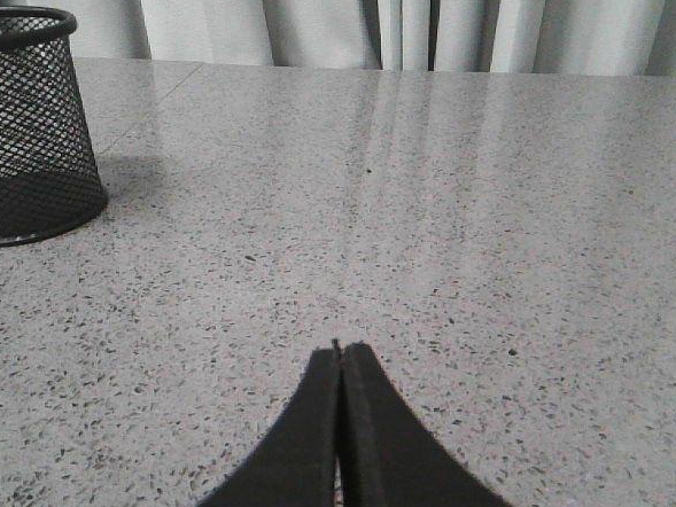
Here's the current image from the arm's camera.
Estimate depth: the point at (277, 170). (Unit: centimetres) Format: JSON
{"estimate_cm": 35.7}
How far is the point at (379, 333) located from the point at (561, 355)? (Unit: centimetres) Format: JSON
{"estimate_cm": 7.0}
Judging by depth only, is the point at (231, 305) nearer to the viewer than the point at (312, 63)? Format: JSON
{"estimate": true}
